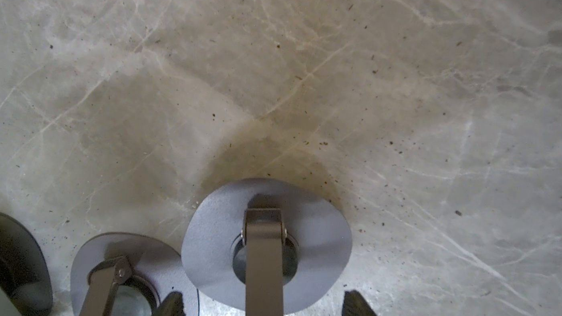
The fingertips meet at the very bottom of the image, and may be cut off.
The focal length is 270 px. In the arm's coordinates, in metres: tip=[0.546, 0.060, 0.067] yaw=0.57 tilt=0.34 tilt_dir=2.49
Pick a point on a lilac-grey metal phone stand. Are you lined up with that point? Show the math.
Lilac-grey metal phone stand: at (265, 244)
Where the gripper would land: (260, 304)
Gap right in the picture ≈ 0.000 m
Gap up in the picture ≈ 0.012 m
Picture right, in the arm's axes = (cos(yaw), sin(yaw)) = (cos(0.57), sin(0.57)) = (0.842, 0.540)
Picture up, in the arm's axes = (-sin(yaw), cos(yaw)) = (-0.540, 0.842)
Move = gap right × picture right + gap up × picture up = 0.000 × (0.842, 0.540) + 0.012 × (-0.540, 0.842) = (-0.006, 0.010) m
Goal = tip + move = (0.546, 0.060) + (-0.006, 0.010) = (0.540, 0.070) m
Distance to move = √((-0.006)² + 0.010²) = 0.012 m
Lined up (within 0.02 m)? 0.012 < 0.02, so yes
